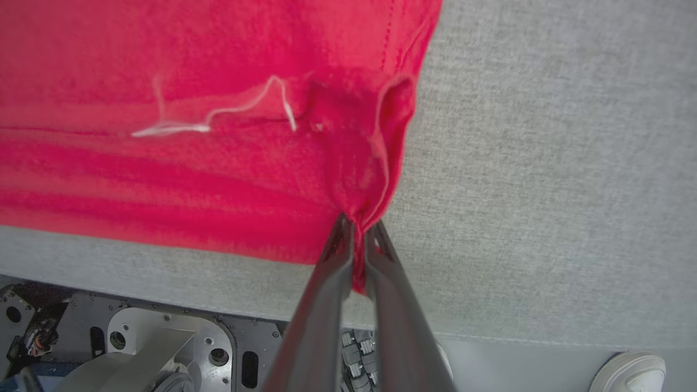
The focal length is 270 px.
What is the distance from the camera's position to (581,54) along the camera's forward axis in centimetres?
9.0

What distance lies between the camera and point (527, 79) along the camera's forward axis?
9.2 cm

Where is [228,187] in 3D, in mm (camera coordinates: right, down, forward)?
(-45, -3, 103)

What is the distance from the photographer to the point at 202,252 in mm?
115

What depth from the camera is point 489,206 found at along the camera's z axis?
0.344ft

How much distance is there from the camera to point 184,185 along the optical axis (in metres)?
0.103

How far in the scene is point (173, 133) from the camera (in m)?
0.096

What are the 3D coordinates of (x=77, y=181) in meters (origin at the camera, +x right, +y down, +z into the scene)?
(-0.108, -0.006, 0.104)

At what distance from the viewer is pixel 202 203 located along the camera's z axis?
0.106 m

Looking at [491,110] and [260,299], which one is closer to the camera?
[491,110]

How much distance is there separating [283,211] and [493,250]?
0.289ft

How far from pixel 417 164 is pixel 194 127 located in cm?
8.3

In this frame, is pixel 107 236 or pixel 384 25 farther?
pixel 107 236

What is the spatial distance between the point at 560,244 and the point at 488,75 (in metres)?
0.076

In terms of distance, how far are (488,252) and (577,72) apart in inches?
2.94

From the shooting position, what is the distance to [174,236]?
11.1cm
